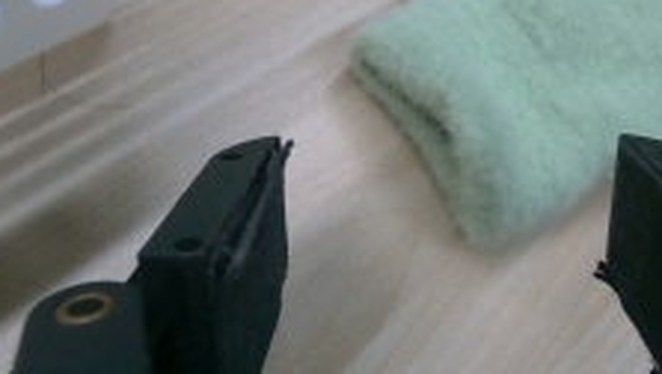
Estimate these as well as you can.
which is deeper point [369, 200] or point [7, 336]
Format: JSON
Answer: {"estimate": "point [369, 200]"}
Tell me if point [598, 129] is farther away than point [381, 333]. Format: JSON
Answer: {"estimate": true}
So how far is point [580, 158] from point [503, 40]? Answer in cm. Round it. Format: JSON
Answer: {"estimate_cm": 4}
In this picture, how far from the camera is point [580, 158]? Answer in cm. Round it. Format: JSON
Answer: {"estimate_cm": 16}
